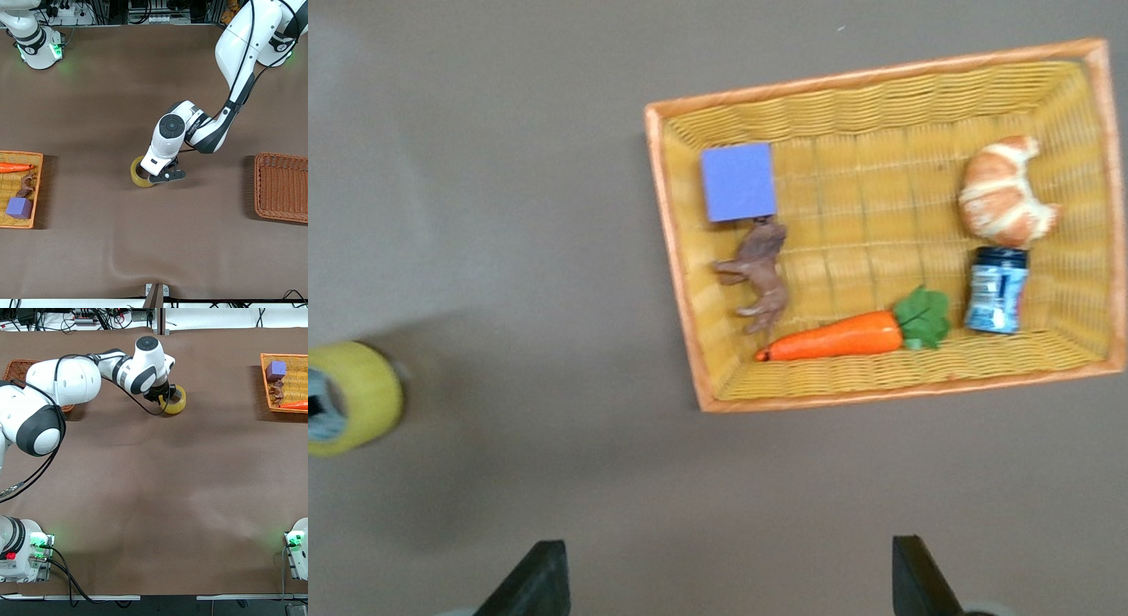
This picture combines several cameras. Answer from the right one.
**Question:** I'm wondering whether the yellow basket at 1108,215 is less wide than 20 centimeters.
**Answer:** No.

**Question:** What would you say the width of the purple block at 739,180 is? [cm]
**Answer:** Approximately 6.2 centimeters.

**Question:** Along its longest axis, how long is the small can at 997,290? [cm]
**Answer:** Approximately 7.6 centimeters.

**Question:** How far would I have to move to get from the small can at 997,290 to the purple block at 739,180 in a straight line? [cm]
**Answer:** Approximately 25.4 centimeters.

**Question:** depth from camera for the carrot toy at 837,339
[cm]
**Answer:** Approximately 53.9 centimeters.

